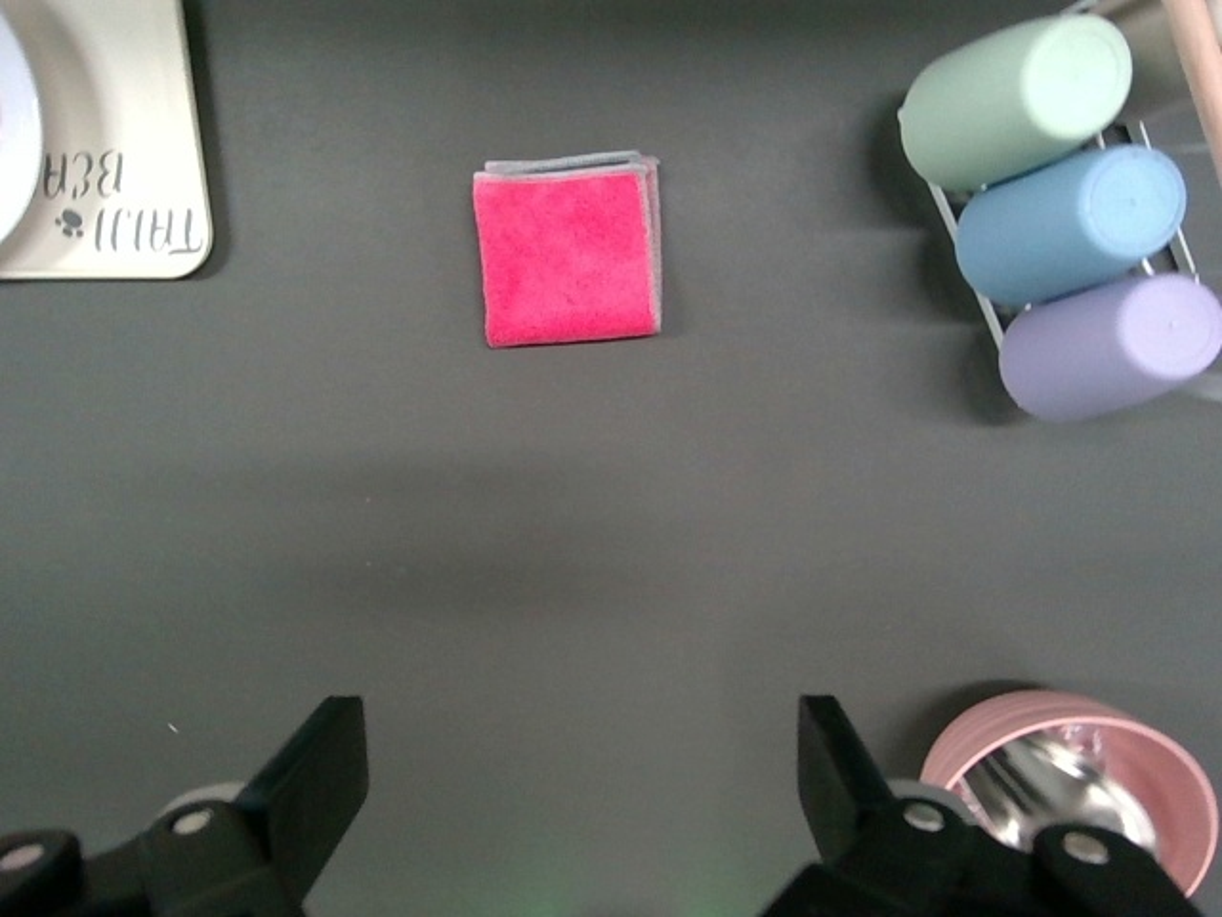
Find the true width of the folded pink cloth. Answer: approximately 12.1 cm
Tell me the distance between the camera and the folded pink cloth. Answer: approximately 49.6 cm
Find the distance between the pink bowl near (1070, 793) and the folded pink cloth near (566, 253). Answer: approximately 51.6 cm
